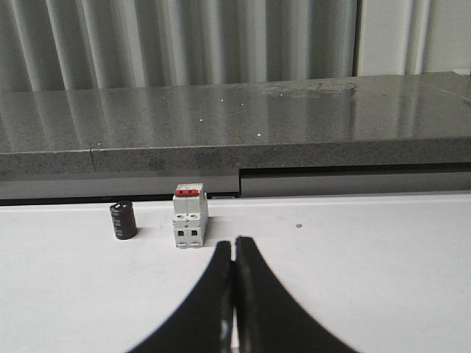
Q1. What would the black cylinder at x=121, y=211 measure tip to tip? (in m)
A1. Roughly 0.052 meters

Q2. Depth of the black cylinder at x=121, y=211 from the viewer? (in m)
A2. Roughly 0.483 meters

